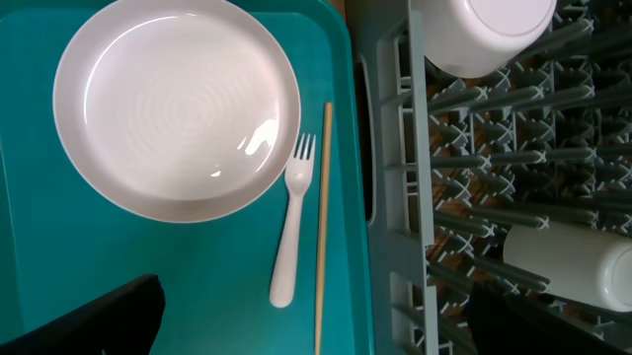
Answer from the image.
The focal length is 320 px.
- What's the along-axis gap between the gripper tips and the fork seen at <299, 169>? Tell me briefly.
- About 20 cm, forward only.
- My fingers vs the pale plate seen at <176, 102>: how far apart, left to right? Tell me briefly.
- About 12 cm to the left, I think.
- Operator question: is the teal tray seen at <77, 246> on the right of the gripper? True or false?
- False.
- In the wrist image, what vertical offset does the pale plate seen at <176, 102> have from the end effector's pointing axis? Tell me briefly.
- 1 cm up.
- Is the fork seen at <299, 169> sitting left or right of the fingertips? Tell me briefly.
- Hmm, left.
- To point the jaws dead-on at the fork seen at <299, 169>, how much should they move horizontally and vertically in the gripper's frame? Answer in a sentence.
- To line the gripper up with the fork seen at <299, 169> in its own frame, it should move 2 cm to the left and 5 cm down.
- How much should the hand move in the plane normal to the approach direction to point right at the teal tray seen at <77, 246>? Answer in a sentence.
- You'd move 20 cm to the left and 9 cm down.
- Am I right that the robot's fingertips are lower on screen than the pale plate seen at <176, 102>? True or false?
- True.
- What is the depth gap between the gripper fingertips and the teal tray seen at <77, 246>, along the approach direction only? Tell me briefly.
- 14 cm along the approach axis.
